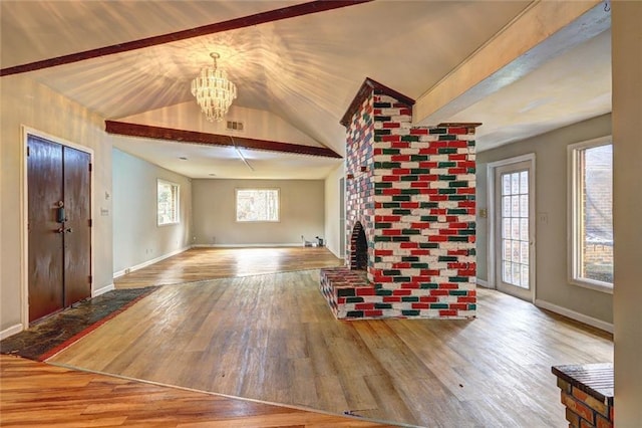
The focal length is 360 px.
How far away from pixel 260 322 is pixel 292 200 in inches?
328

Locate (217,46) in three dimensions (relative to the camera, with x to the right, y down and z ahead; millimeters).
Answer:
(-1039, -1672, 3561)

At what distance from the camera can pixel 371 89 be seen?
12.2 feet

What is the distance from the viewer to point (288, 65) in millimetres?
3826

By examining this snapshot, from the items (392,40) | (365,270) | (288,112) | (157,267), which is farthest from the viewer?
(157,267)

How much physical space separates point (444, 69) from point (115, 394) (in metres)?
3.36

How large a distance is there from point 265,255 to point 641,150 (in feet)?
28.7

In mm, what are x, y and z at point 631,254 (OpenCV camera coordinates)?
(929, 122, 1064)

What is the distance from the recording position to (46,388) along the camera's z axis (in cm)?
233

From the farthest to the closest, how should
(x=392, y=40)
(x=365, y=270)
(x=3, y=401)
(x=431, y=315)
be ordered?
(x=365, y=270)
(x=431, y=315)
(x=392, y=40)
(x=3, y=401)

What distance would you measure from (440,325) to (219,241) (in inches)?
371

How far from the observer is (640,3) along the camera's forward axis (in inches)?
40.8

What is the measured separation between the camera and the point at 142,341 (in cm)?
317

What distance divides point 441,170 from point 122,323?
3.73 m

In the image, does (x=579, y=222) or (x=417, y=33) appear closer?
(x=417, y=33)

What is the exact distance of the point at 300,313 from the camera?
4012 mm

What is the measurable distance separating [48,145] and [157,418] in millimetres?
3408

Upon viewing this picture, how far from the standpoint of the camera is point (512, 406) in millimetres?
2088

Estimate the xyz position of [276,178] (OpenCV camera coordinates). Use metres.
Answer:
(-1.44, -1.15, 11.48)

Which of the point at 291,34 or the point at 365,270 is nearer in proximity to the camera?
the point at 291,34

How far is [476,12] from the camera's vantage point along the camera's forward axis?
2.18 meters

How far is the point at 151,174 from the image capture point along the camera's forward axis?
26.9ft
